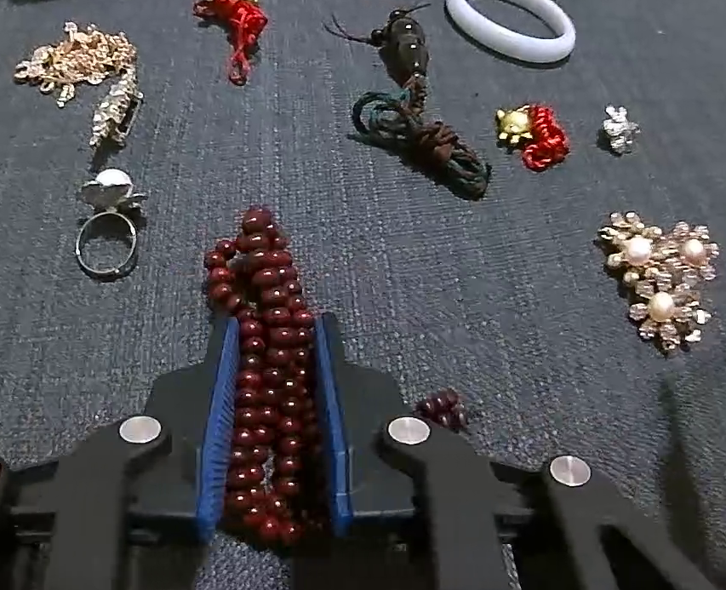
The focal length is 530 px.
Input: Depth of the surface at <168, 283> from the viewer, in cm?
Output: 13.2 centimeters
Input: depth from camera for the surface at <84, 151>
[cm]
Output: 14.6 centimeters
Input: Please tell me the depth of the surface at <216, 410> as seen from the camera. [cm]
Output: 8.9 centimeters
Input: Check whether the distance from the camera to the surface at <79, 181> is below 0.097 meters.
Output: no
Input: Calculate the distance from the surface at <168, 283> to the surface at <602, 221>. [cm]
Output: 14.4 centimeters
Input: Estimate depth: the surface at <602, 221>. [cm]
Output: 17.2 centimeters
